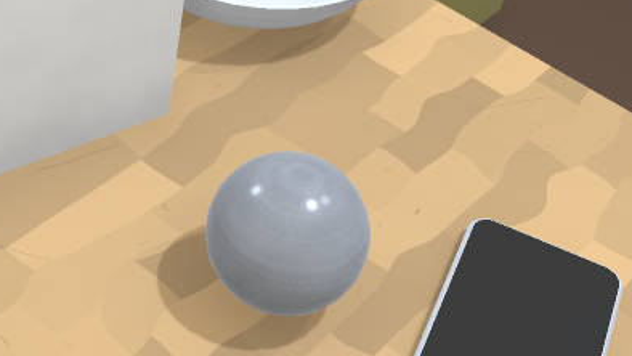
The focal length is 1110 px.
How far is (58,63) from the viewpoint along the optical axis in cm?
46.6

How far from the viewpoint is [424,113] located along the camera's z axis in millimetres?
576

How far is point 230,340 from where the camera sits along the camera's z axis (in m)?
0.454

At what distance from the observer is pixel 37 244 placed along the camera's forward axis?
467mm

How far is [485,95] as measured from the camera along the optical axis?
59.5cm

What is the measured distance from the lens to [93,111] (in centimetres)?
50.3

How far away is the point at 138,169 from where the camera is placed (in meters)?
0.510

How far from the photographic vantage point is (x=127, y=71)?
499mm

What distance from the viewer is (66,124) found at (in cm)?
49.6
